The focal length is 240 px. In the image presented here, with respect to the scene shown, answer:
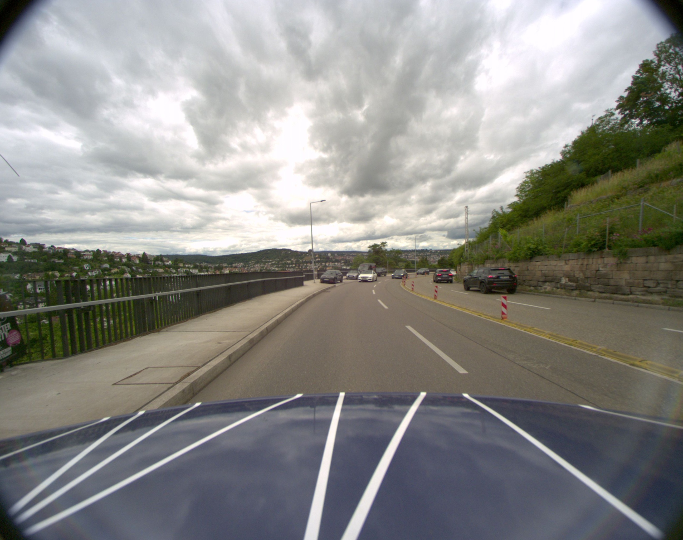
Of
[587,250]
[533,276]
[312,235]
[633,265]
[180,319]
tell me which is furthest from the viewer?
[312,235]

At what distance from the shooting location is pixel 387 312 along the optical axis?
30.6 feet

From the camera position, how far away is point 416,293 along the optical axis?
16344mm

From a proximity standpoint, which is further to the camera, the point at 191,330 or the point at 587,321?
the point at 587,321

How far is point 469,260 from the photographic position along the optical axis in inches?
1015

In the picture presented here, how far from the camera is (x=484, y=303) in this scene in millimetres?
11268

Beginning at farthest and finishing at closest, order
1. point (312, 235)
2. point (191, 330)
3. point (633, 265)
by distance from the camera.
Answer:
point (312, 235)
point (633, 265)
point (191, 330)

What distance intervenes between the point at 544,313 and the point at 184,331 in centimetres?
1154

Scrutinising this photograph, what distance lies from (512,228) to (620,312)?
22.1 m

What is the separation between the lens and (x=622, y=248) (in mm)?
9491

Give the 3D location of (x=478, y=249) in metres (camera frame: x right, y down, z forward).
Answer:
(15.27, -2.67, 27.06)

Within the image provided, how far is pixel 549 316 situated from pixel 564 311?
51.0 inches

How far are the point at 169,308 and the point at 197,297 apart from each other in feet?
3.63

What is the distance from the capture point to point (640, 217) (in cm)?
956

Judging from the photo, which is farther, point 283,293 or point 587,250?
point 283,293

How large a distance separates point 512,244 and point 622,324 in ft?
42.5

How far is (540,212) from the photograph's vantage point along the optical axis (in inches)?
984

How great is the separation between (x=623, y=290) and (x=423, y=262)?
6932 cm

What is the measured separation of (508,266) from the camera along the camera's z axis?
55.2ft

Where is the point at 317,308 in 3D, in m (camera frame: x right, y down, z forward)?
(-1.12, 1.57, 10.67)

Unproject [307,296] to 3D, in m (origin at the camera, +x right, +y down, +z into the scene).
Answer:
(-2.03, 1.37, 13.67)

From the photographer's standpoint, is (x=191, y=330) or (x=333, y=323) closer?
(x=191, y=330)

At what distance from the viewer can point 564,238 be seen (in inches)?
524
